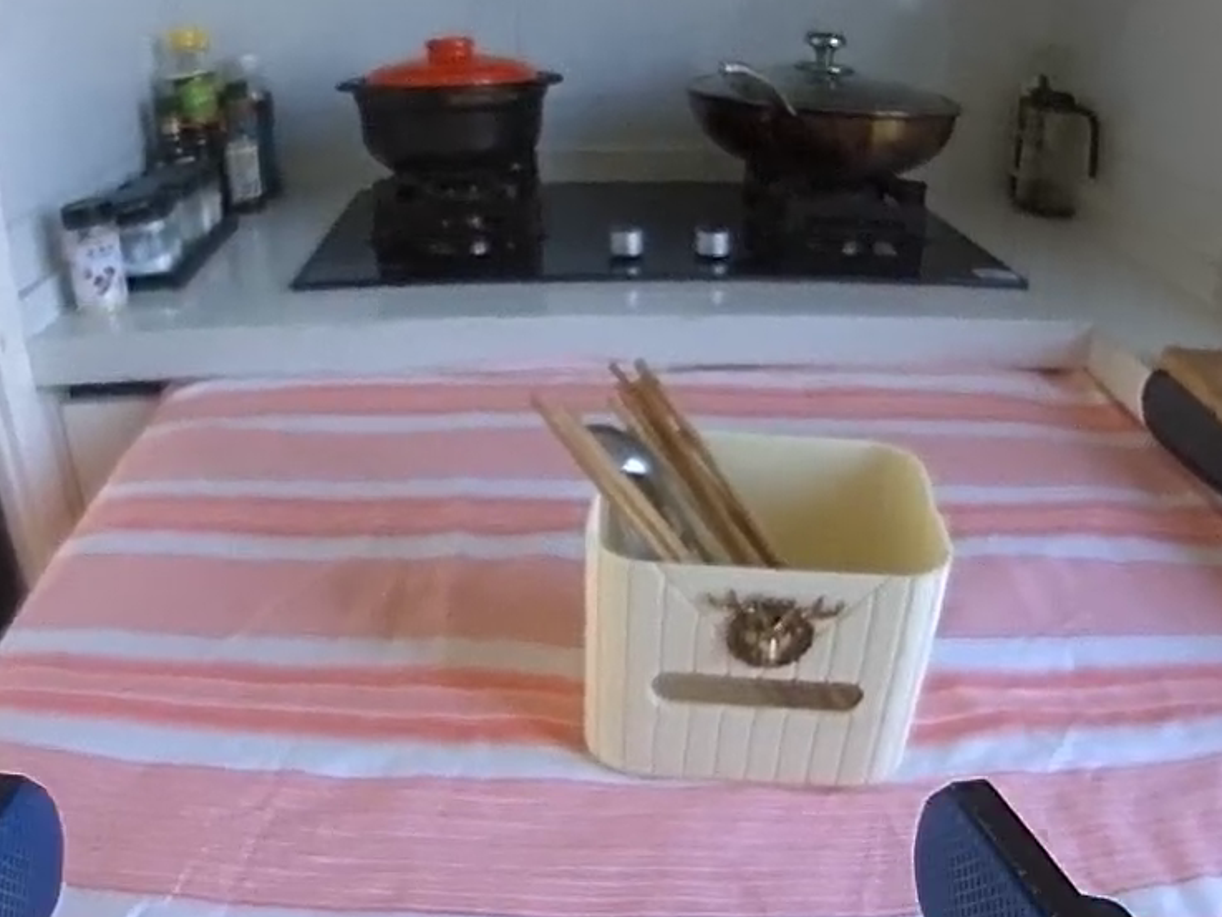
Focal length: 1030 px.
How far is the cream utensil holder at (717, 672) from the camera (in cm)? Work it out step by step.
Actual size ≈ 15.5 cm
Opposite edges: (585, 597), (938, 618)
Size in the image = √((938 - 585)² + (618 - 597)²) = 354 px
Depth = focal length · actual size / size in the image = 1030 · 15.5 / 354 = 45.1 cm
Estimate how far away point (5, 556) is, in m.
0.948
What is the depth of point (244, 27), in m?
1.287
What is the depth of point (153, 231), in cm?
99.7
